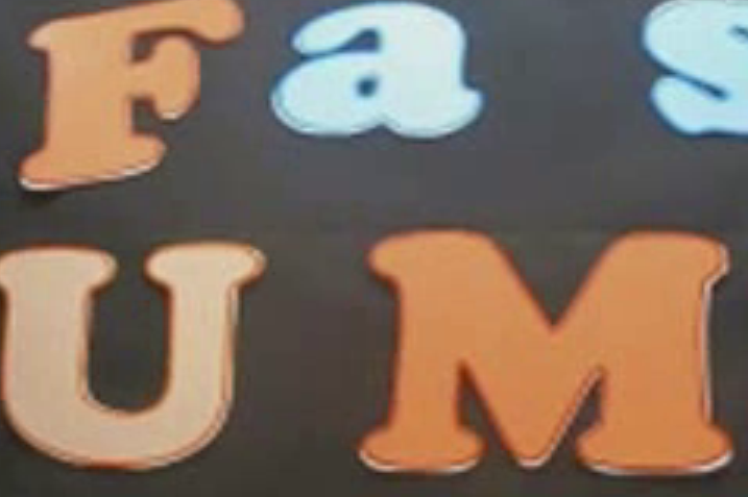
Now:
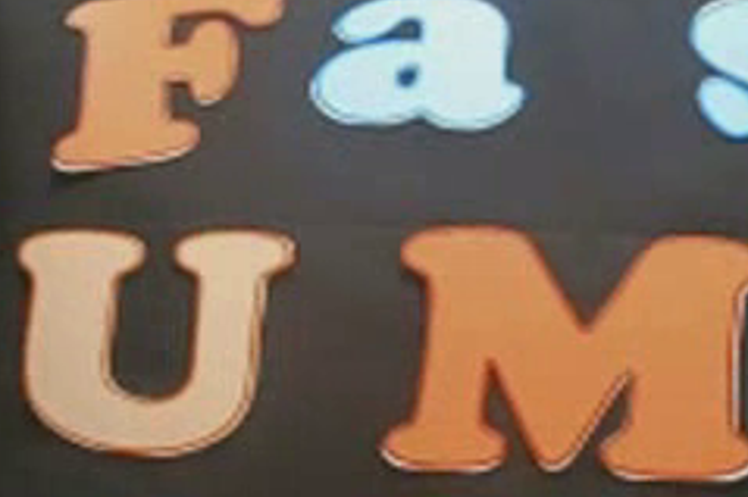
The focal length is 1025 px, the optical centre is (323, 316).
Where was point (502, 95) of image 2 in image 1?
[461, 101]
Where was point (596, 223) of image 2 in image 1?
[559, 224]
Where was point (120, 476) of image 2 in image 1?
[102, 488]
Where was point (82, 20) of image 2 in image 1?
[45, 40]
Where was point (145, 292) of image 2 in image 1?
[118, 306]
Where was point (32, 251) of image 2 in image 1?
[5, 269]
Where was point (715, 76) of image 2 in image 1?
[669, 76]
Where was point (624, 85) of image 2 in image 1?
[580, 88]
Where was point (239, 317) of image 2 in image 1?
[212, 327]
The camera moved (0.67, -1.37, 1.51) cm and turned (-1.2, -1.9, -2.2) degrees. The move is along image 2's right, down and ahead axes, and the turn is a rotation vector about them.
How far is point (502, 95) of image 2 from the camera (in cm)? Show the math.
In image 1: (461, 101)
Lens distortion: too large to triangulate
Depth ~ 109.6 cm
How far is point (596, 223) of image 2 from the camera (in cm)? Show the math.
In image 1: (559, 224)
Lens distortion: too large to triangulate
Depth ~ 105.9 cm
